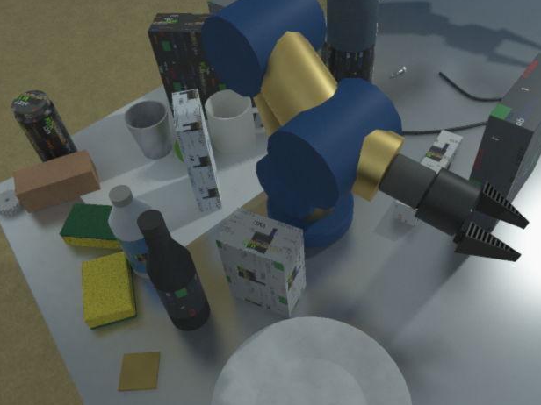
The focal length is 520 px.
Operator: How far off is the cup at 154,136 from the gear at 7,202? I need it in cm.
Robot: A string stretched from the gear at 7,202 to the cup at 154,136 would measure 28.8 cm.
Operator: Estimate the true distance between the box at 55,181 and the spot at 59,100. I need it in cm.
Robot: The distance separating the box at 55,181 and the spot at 59,100 is roughly 166.8 cm.
Operator: The spot at 59,100 and the cup at 154,136: which is further from the camera?
Robot: Of the pair the spot at 59,100 and the cup at 154,136, the one farther out is the spot at 59,100.
Operator: Compute the norm of the vector from the spot at 411,323 to the spot at 429,62. I need it in cm.
Robot: The distance from the spot at 411,323 to the spot at 429,62 is 62.3 cm.
